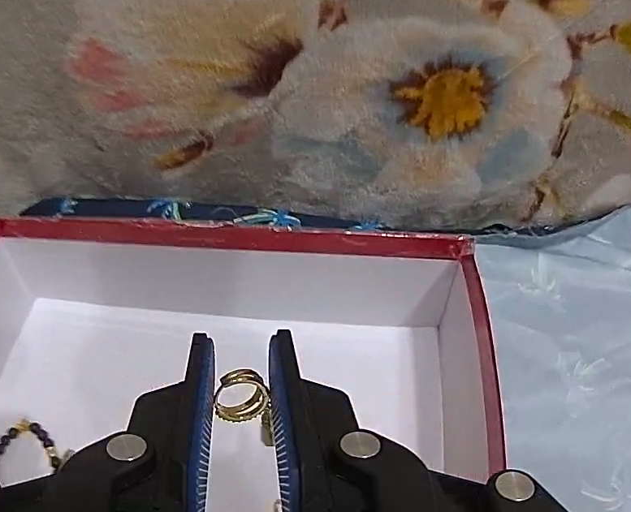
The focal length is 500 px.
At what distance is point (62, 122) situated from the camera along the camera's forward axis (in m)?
0.348

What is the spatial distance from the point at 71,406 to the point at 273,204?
227 mm

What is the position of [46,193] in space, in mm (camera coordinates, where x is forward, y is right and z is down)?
(418, -248, -57)

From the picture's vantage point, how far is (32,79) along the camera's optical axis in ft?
1.024

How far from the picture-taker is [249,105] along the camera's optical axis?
0.337 meters

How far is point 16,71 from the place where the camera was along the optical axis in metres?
0.306

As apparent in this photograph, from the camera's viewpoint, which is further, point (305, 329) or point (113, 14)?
point (305, 329)

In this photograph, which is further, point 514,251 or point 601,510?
point 514,251

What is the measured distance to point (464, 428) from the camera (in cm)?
26.0

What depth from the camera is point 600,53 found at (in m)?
0.284

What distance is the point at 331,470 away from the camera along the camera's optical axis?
8.1 centimetres

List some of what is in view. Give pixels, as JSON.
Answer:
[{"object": "gold coil ring", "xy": [237, 393]}]

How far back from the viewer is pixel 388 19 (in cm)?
28.1

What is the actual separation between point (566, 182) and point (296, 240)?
0.810ft

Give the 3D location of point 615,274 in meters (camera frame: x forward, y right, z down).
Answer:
(0.372, 0.255, 0.019)

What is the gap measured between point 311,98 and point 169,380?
215 millimetres

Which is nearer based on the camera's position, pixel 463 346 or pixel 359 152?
pixel 463 346

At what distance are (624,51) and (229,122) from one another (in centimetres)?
29.1
